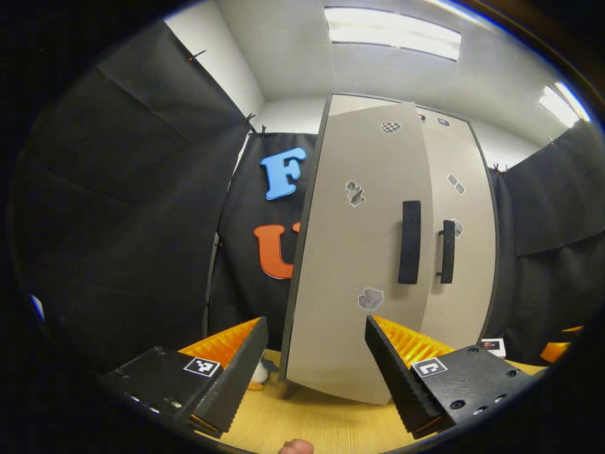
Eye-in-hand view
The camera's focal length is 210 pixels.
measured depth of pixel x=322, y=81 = 1527 millimetres.
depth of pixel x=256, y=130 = 1130 millimetres.
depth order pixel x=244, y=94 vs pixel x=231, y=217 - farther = Pixel x=244, y=94.
